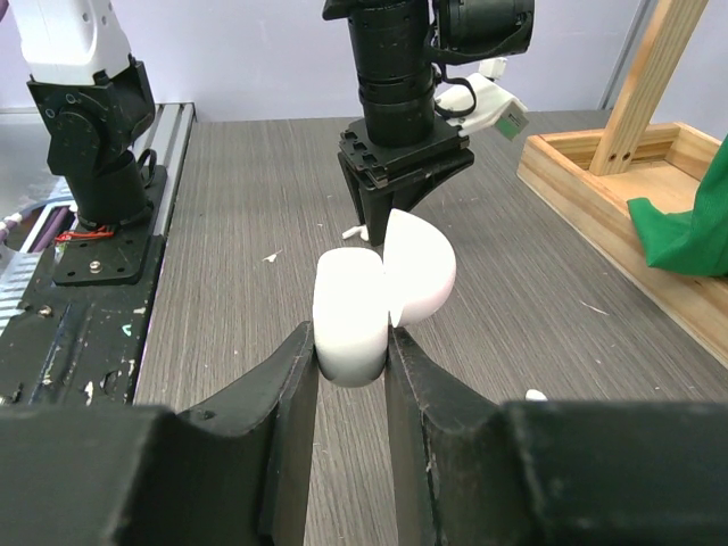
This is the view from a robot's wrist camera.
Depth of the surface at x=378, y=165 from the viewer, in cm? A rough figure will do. 35 centimeters
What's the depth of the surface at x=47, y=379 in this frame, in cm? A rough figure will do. 31 centimeters
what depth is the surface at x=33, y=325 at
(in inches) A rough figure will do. 13 inches
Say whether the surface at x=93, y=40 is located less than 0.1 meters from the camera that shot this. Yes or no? no
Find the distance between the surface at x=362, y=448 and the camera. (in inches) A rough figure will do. 11 inches
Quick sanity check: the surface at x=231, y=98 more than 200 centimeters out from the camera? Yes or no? no
